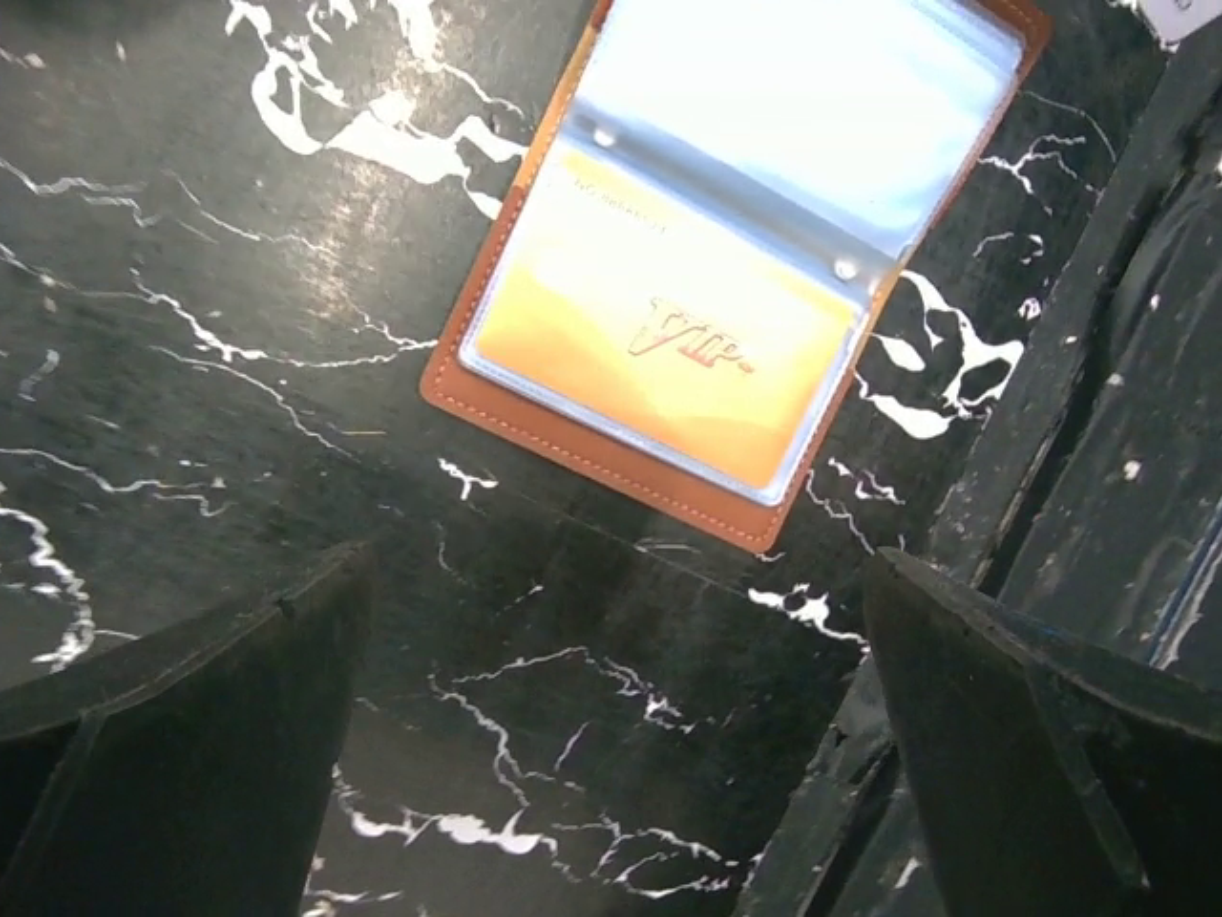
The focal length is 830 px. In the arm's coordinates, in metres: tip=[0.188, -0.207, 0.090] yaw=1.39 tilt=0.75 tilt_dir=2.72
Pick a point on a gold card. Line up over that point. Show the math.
Gold card: pixel (652, 319)
Where the gripper would land: (556, 489)
Gap right in the picture ~ 0.022 m
Gap up in the picture ~ 0.045 m
Picture right, in the arm's axes = (cos(yaw), sin(yaw)) = (cos(1.39), sin(1.39)) = (0.180, 0.984)
Picture up, in the arm's axes = (-sin(yaw), cos(yaw)) = (-0.984, 0.180)
Move = gap right * picture right + gap up * picture up = 0.022 * (0.180, 0.984) + 0.045 * (-0.984, 0.180) = (-0.040, 0.030) m
Goal = tip + move = (0.188, -0.207) + (-0.040, 0.030) = (0.148, -0.177) m
Distance to move = sqrt((-0.040)**2 + 0.030**2) = 0.050 m
Lined up already (within 0.02 m)? 0.050 >= 0.02, so no
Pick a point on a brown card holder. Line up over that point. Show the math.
Brown card holder: pixel (674, 491)
Where the gripper would land: (556, 489)
Gap right in the picture ~ 0.030 m
Gap up in the picture ~ 0.000 m
Picture right, in the arm's axes = (cos(yaw), sin(yaw)) = (cos(1.39), sin(1.39)) = (0.180, 0.984)
Picture up, in the arm's axes = (-sin(yaw), cos(yaw)) = (-0.984, 0.180)
Move = gap right * picture right + gap up * picture up = 0.030 * (0.180, 0.984) + 0.000 * (-0.984, 0.180) = (0.005, 0.030) m
Goal = tip + move = (0.188, -0.207) + (0.005, 0.030) = (0.193, -0.177) m
Distance to move = sqrt(0.005**2 + 0.030**2) = 0.030 m
Lined up already (within 0.02 m)? 0.030 >= 0.02, so no
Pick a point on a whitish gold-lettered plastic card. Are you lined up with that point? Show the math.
Whitish gold-lettered plastic card: pixel (764, 132)
Where the gripper would land: (556, 489)
Gap right in the picture ~ 0.050 m
Gap up in the picture ~ 0.090 m
Picture right, in the arm's axes = (cos(yaw), sin(yaw)) = (cos(1.39), sin(1.39)) = (0.180, 0.984)
Picture up, in the arm's axes = (-sin(yaw), cos(yaw)) = (-0.984, 0.180)
Move = gap right * picture right + gap up * picture up = 0.050 * (0.180, 0.984) + 0.090 * (-0.984, 0.180) = (-0.080, 0.065) m
Goal = tip + move = (0.188, -0.207) + (-0.080, 0.065) = (0.108, -0.142) m
Distance to move = sqrt((-0.080)**2 + 0.065**2) = 0.103 m
Lined up (within 0.02 m)? 0.103 >= 0.02, so no
